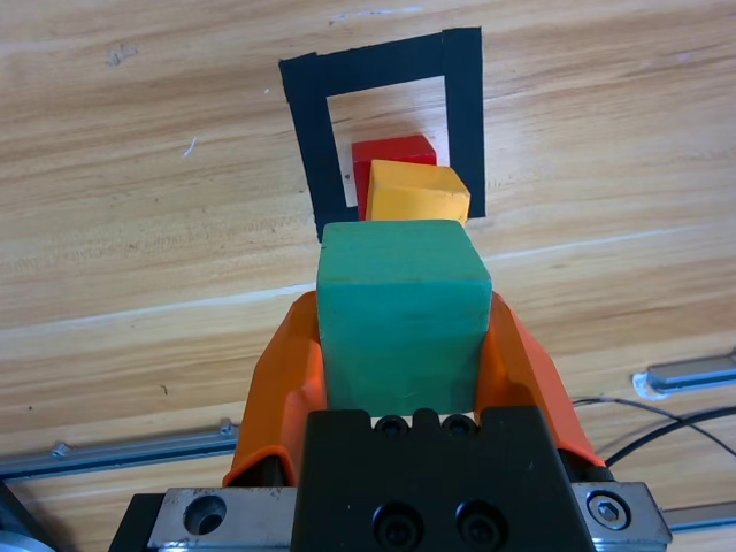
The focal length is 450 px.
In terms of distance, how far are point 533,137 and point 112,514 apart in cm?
46.0

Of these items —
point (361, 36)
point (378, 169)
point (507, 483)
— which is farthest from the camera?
point (361, 36)

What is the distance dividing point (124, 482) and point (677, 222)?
1.518 ft

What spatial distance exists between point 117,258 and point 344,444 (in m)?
0.258

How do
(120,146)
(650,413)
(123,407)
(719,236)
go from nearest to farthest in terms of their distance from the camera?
(120,146) < (719,236) < (123,407) < (650,413)

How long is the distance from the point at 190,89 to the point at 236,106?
2.4 centimetres

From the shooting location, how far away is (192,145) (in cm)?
24.6

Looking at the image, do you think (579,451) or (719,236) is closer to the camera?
(579,451)

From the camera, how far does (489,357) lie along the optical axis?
111 millimetres

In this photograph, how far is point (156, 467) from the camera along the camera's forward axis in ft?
1.221

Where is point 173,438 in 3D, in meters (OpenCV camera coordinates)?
(-0.152, 0.125, 0.352)

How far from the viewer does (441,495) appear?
63mm

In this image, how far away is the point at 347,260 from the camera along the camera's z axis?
116mm

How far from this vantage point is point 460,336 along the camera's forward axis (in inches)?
4.47

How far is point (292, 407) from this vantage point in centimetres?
9.5

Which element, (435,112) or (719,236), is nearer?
(435,112)

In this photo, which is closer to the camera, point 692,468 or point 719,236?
point 719,236

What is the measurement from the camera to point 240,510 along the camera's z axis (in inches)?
2.88

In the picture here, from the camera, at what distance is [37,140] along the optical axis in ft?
0.794

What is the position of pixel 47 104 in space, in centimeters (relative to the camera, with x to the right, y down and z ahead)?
(-16.6, -9.2, 23.3)

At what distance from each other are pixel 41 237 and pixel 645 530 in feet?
1.045

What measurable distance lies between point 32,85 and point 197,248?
11.5 centimetres

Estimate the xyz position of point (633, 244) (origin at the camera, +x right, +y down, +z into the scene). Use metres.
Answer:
(0.169, -0.022, 0.286)
